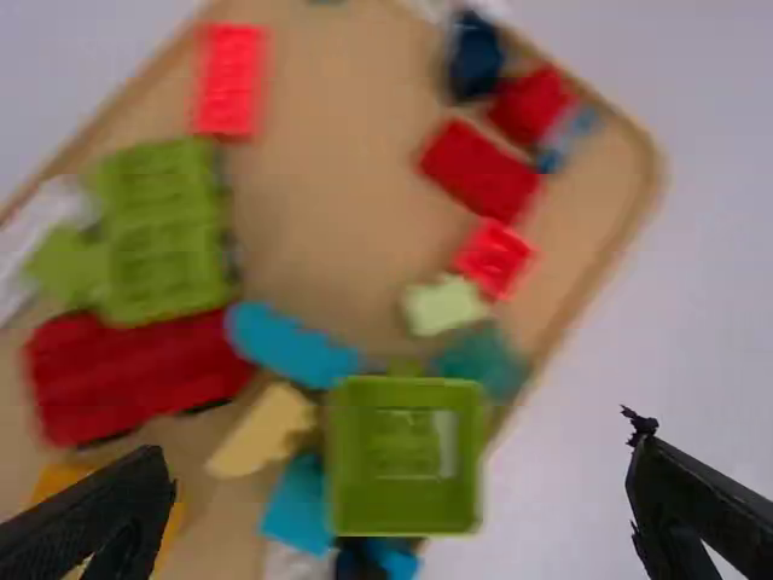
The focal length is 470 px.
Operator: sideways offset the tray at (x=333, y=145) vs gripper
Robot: 0.036 m left.
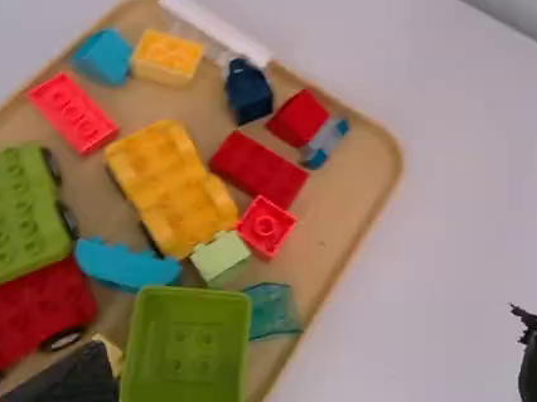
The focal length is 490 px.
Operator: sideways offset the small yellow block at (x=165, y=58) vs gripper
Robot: 0.113 m left.
